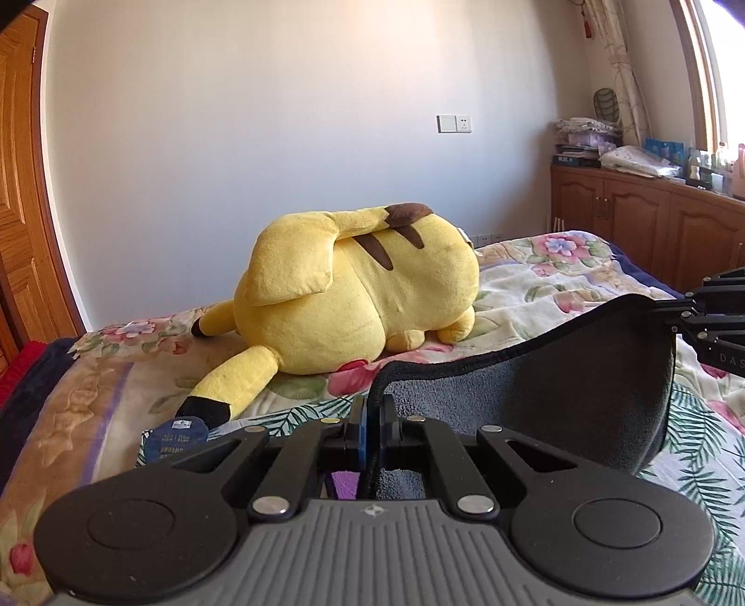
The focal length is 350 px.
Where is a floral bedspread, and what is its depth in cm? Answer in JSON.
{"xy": [536, 274], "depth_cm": 73.7}
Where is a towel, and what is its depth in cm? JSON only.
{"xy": [550, 387], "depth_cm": 20.3}
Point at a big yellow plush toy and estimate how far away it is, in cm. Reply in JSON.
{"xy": [354, 298], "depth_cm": 47.3}
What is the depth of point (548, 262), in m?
0.788
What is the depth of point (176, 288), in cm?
136.3
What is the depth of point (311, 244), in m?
0.439
